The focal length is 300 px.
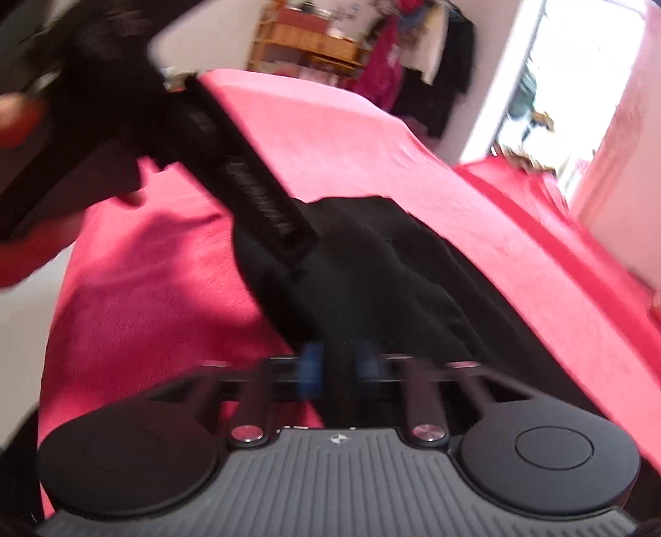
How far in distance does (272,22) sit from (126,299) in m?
1.756

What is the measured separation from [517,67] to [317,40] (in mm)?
1365

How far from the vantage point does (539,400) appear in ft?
0.201

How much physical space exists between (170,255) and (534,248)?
0.563 meters

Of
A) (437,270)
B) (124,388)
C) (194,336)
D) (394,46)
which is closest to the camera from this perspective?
(124,388)

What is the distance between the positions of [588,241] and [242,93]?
1.285 m

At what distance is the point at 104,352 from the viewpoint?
132mm

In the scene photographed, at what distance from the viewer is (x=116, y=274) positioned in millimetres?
173

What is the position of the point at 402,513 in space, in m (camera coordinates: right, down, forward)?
(0.010, 0.038, 0.037)

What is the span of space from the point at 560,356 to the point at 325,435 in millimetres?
353

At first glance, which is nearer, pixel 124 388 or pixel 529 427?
pixel 529 427

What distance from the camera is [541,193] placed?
985 millimetres

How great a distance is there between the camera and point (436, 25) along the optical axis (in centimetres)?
141.8

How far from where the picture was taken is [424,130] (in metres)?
2.003

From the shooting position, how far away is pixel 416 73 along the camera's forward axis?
68.96 inches

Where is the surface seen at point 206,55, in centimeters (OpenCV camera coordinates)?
(-79.5, -129.0, 140.9)

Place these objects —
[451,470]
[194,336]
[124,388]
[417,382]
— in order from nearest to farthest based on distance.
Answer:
[451,470]
[417,382]
[124,388]
[194,336]

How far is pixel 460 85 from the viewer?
1.708m

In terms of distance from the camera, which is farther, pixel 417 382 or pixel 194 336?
pixel 194 336

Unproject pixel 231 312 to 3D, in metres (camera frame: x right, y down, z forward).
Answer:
(-0.068, 0.027, 0.188)

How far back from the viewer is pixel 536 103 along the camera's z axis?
6.528 feet

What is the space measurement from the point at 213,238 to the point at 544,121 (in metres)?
3.998

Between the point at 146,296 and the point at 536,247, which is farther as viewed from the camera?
the point at 536,247
